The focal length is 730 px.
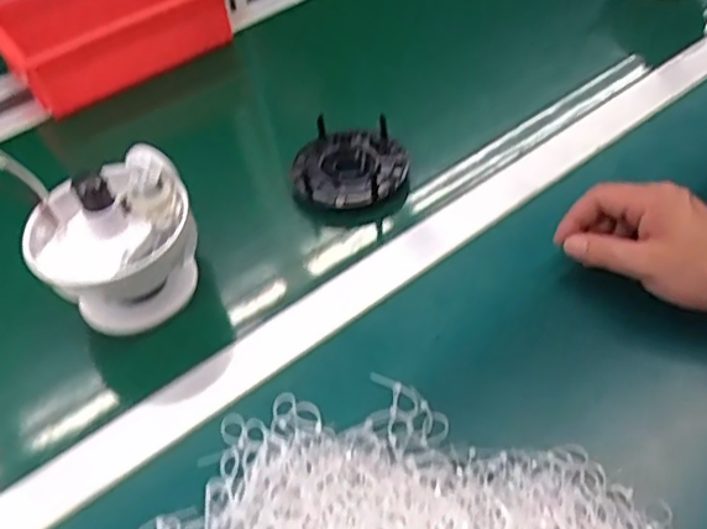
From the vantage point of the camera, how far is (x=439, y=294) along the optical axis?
528 millimetres

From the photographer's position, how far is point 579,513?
400 mm

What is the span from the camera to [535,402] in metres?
0.48

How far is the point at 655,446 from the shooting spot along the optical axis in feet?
1.48

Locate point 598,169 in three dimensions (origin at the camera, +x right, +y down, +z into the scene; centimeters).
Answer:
(20.2, -7.8, 59.8)

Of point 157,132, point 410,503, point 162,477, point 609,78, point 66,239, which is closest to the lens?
point 410,503

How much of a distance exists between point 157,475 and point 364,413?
13.7cm

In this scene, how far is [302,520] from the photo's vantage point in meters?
0.40

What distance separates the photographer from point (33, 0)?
940 millimetres

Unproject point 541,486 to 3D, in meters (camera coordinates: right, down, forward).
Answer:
(0.108, 0.127, 0.416)

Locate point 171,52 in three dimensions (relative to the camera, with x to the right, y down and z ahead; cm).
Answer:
(-19.1, -22.2, 76.3)

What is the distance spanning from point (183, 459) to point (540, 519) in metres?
0.22

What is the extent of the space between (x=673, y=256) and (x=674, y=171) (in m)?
0.16

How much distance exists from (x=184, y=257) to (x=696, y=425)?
1.247 ft

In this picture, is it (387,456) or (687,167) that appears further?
(687,167)

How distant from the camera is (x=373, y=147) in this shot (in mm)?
626

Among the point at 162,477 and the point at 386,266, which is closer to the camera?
the point at 162,477

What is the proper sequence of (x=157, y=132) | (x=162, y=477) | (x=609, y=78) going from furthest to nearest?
(x=157, y=132)
(x=609, y=78)
(x=162, y=477)

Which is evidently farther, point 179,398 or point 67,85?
point 67,85

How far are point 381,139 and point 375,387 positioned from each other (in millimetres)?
237

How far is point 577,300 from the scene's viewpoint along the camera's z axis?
0.50 meters

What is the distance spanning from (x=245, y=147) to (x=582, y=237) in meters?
0.58

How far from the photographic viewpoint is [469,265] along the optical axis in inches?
21.43
